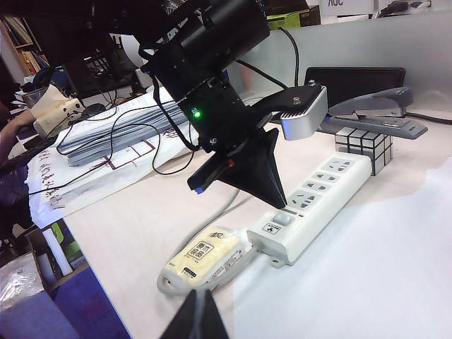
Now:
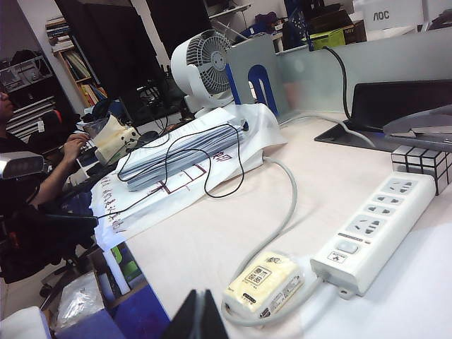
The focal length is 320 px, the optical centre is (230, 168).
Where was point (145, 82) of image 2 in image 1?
[92, 52]
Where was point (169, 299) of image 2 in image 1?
[109, 277]
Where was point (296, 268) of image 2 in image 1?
[239, 243]
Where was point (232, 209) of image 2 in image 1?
[179, 186]
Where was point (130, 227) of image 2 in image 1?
[69, 204]
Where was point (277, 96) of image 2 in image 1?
[232, 76]
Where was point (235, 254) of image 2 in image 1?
[180, 230]
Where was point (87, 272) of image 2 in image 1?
[26, 253]
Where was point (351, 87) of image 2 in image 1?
[303, 70]
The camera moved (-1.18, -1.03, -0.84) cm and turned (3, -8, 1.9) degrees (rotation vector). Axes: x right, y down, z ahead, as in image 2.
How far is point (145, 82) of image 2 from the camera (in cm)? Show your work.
Match in image 1: (92, 52)
Lens distortion: small
With the camera's turn undone = (92, 52) rotated by (-3, 8, -1.9) degrees = (141, 79)
Parallax in x = 141 − 145 = -4 px, too small to triangulate
Depth by eye ≈ 163.5 cm
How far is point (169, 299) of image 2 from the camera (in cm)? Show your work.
Match in image 1: (109, 277)
Lens distortion: small
With the camera's turn undone = (109, 277) rotated by (-3, 8, -1.9) degrees = (160, 294)
Parallax in x = 160 − 169 = -9 px, too small to triangulate
Depth by eye ≈ 42.6 cm
